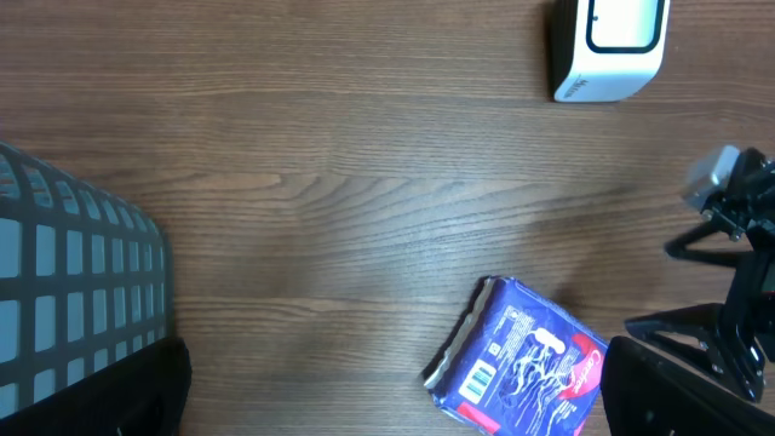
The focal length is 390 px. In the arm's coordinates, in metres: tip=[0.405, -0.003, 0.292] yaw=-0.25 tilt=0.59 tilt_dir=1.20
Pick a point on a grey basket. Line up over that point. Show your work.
Grey basket: pixel (85, 248)
Spot straight below the gripper: (364, 293)
Error right in the image ≈ -0.168 m
Error up in the image ≈ 0.032 m
Image right, in the arm's axes = (cos(yaw), sin(yaw)) = (cos(-0.25), sin(-0.25)) = (0.969, -0.247)
Image up, in the arm's axes = (-sin(yaw), cos(yaw)) = (0.247, 0.969)
Move = error right × image right + error up × image up = -0.168 × (0.969, -0.247) + 0.032 × (0.247, 0.969) = (-0.155, 0.073) m
Target = tip + move = (0.405, -0.003) + (-0.155, 0.073) = (0.250, 0.070) m
Distance to move = √((-0.155)² + 0.073²) = 0.171 m
Lined up to begin with (within 0.02 m)? 0.171 ≥ 0.02, so no
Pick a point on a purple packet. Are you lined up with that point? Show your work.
Purple packet: pixel (512, 383)
Spot straight below the gripper: (364, 293)
Error right in the image ≈ 0.127 m
Error up in the image ≈ -0.072 m
Image right, in the arm's axes = (cos(yaw), sin(yaw)) = (cos(-0.25), sin(-0.25)) = (0.969, -0.247)
Image up, in the arm's axes = (-sin(yaw), cos(yaw)) = (0.247, 0.969)
Move = error right × image right + error up × image up = 0.127 × (0.969, -0.247) + (-0.072) × (0.247, 0.969) = (0.105, -0.101) m
Target = tip + move = (0.405, -0.003) + (0.105, -0.101) = (0.510, -0.104) m
Distance to move = √(0.105² + (-0.101)²) = 0.146 m
Lined up (within 0.02 m)? 0.146 ≥ 0.02, so no
